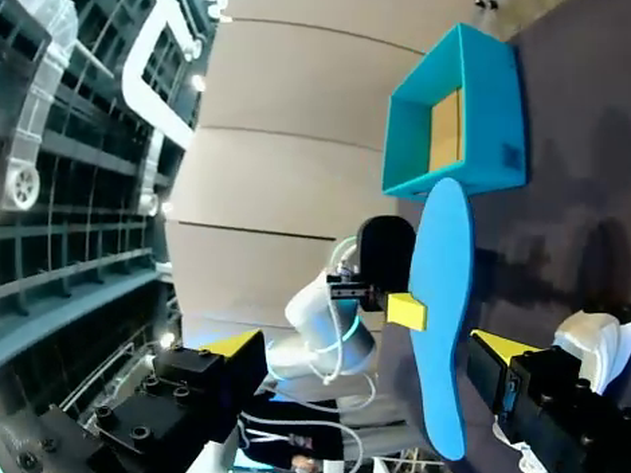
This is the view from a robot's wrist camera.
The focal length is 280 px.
does the camera sit more than 70 cm from the point at (210, 59)
True or false?
True.

Looking at this photo, is the point at (500, 101) farther from the camera than the shoe at (587, 346)? True or false?
True.

If you measured from the camera, would the insole at (443, 305) or the point at (267, 273) be closer? Answer in a sentence.
Between the insole at (443, 305) and the point at (267, 273), the lens is nearest to the insole at (443, 305).

Compute the depth of the point at (431, 77) in camera coordinates. (in cm) Answer in a sentence.
From where the picture was taken, the point at (431, 77) is about 56.3 cm away.

Can you tell if the point at (461, 116) is more than 20 cm away from the camera? True or false?
True.

Is the point at (160, 71) nearer the camera than the point at (371, 19), or is it the reverse? Answer in a sentence.
Of the point at (160, 71) and the point at (371, 19), the lower depth value goes to the point at (371, 19).

